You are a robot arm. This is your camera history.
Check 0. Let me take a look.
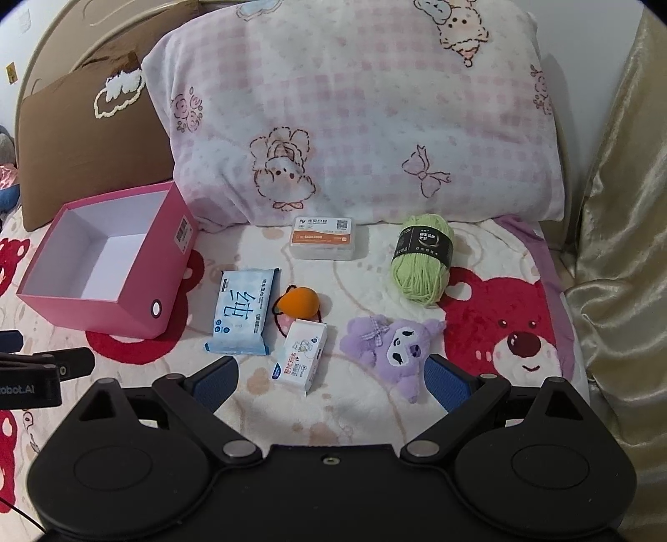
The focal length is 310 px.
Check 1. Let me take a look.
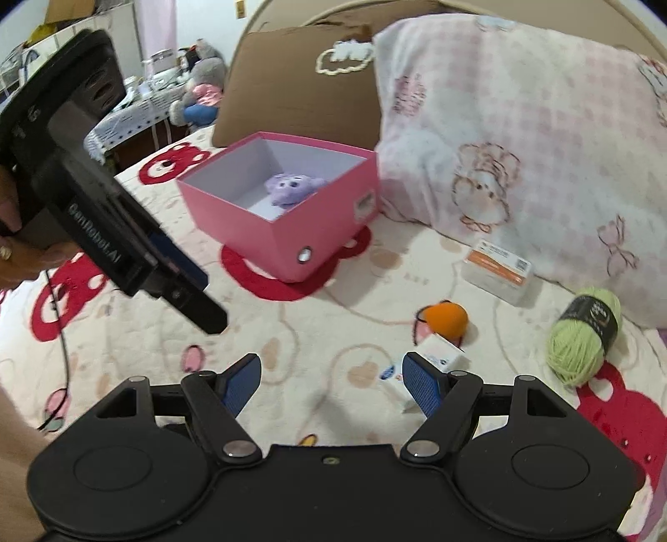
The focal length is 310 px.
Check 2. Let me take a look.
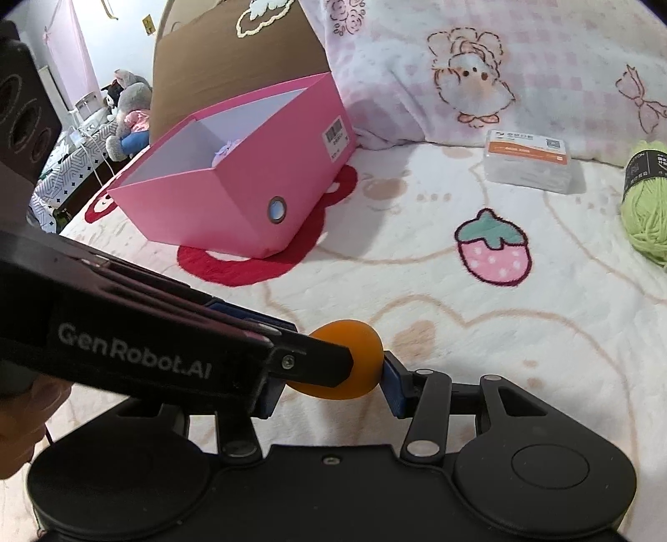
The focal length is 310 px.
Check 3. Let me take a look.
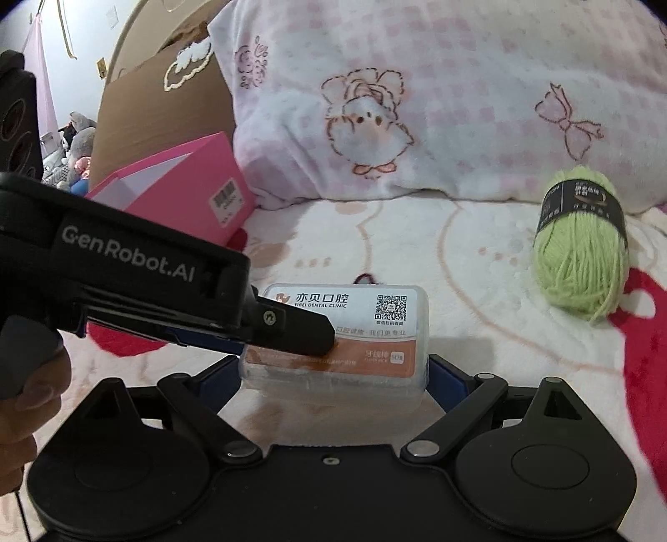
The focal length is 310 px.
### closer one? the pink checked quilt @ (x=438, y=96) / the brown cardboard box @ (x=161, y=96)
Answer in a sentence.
The pink checked quilt is closer to the camera.

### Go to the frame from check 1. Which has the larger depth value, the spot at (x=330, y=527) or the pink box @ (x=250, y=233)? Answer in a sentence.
The pink box @ (x=250, y=233) is the farther one.

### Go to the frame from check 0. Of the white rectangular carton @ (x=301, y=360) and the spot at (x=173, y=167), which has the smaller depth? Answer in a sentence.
The closer one is the white rectangular carton @ (x=301, y=360).

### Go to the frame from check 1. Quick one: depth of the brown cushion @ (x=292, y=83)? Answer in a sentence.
The brown cushion @ (x=292, y=83) sits about 0.598 m away.

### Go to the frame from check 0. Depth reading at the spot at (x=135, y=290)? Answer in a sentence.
The spot at (x=135, y=290) sits about 0.318 m away.

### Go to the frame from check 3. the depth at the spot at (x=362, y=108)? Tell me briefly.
Roughly 0.276 m from the viewpoint.

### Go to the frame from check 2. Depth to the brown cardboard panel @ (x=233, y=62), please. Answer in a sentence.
It's roughly 0.458 m from the lens.

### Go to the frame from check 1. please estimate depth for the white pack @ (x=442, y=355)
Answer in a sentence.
It's 0.297 m away.

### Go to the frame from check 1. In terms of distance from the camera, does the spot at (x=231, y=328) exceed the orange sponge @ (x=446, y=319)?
Yes

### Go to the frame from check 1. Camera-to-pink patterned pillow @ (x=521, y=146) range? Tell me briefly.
Estimated at 0.329 m.

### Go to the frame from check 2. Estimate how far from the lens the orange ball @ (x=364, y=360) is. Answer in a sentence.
The depth is 0.130 m.

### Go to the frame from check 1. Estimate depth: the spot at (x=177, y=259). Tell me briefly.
Looks like 0.209 m.

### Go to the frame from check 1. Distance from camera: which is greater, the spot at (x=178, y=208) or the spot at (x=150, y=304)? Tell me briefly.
The spot at (x=178, y=208).

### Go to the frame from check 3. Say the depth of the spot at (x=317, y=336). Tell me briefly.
Looks like 0.119 m.

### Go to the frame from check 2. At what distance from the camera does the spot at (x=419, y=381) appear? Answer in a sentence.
I'd estimate 0.101 m.

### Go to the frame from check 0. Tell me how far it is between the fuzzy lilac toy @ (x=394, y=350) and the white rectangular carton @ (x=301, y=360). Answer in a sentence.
It comes to 0.104 m.

